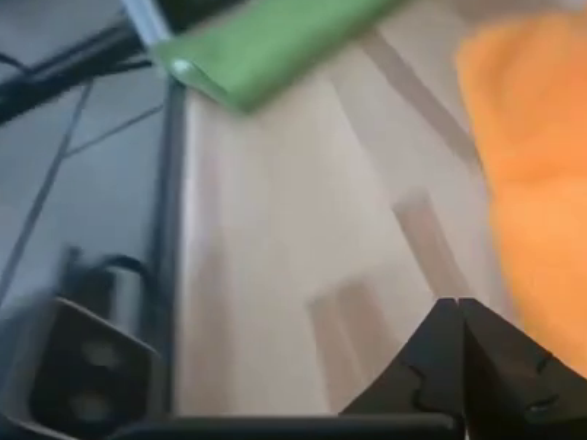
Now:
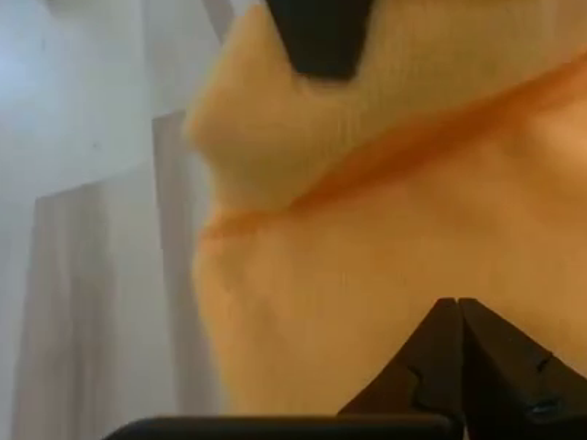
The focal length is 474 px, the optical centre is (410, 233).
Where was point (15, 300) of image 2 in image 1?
[320, 406]
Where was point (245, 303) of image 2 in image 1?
hidden
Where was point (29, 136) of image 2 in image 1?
[282, 242]
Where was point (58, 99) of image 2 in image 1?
[297, 205]
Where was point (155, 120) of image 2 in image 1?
[395, 210]
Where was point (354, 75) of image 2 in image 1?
moved
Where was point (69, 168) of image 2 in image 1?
[328, 266]
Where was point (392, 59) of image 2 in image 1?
moved
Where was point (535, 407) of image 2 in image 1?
on the gripper
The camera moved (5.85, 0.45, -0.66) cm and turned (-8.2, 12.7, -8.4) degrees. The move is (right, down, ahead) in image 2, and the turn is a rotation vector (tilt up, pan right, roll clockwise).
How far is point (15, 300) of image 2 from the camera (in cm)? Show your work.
In image 1: (320, 406)
Lens distortion: too large to triangulate
Depth ≈ 14.5 cm
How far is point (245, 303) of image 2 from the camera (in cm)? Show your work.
In image 1: hidden, so can't triangulate
Depth ≈ 13.7 cm
